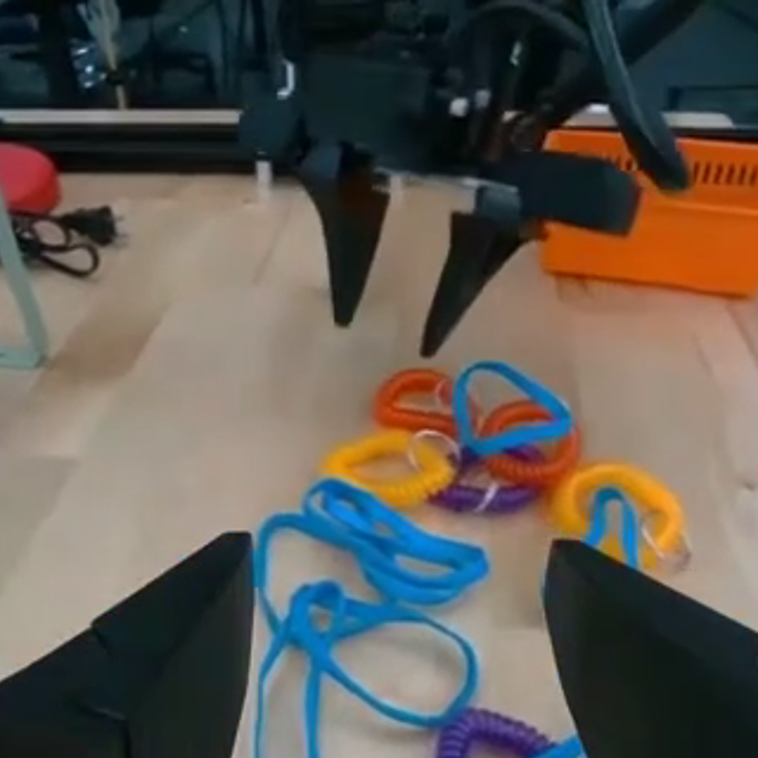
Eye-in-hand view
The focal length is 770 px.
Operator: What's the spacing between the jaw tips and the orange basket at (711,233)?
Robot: 38.9 cm
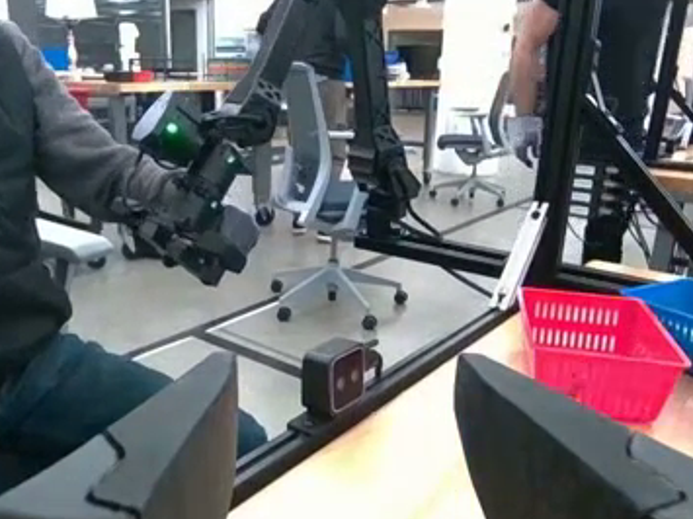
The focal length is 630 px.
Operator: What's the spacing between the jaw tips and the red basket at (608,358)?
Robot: 43.8 cm
